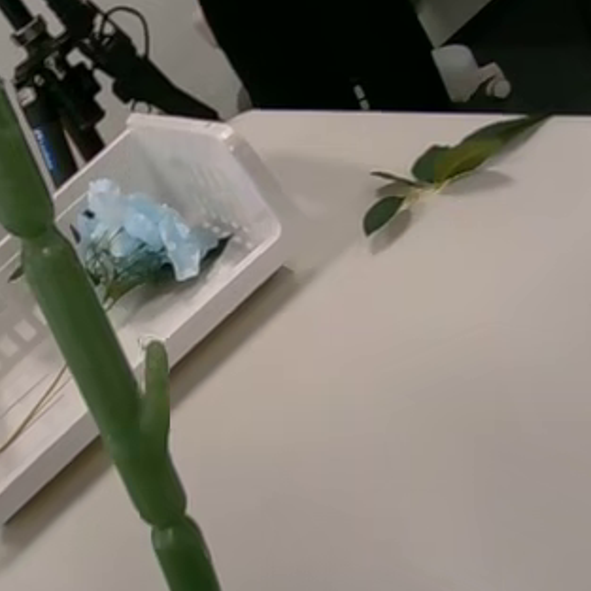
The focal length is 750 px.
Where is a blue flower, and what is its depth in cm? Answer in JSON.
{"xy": [146, 242], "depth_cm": 63.4}
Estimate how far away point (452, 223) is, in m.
0.499
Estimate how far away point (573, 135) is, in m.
0.490
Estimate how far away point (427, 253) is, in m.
0.490
